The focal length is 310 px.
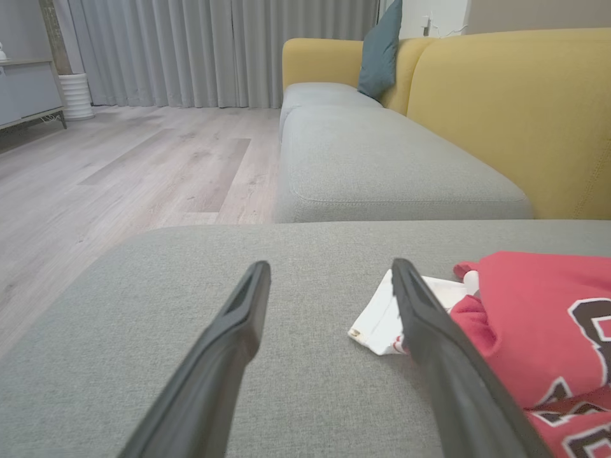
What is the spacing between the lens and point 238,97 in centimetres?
359.8

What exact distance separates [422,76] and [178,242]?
1380 millimetres

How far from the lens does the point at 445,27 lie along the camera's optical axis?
1794mm

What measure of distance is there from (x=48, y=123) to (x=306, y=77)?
2.223m

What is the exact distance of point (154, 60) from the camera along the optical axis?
11.128ft

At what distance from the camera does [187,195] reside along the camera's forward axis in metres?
1.468

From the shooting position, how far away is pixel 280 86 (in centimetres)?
357.5

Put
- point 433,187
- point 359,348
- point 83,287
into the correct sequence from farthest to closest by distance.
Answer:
point 433,187, point 83,287, point 359,348

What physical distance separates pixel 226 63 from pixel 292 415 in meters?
3.825

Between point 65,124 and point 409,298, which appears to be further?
point 65,124

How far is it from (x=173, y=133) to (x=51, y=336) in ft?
8.115

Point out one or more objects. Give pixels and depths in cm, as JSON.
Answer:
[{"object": "white sleeve", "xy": [377, 312], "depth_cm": 27.7}, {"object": "red cloth", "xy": [590, 319], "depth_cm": 19.3}, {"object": "yellow backrest", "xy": [558, 109], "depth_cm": 63.3}]

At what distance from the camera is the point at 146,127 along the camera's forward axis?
2645 mm

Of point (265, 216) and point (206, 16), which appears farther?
point (206, 16)

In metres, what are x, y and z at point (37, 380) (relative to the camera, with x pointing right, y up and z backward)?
(-0.210, -0.119, -0.244)

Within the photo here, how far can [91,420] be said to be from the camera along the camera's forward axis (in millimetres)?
210

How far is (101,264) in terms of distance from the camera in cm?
39.1

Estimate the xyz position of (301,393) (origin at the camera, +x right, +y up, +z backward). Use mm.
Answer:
(-3, -118, -217)
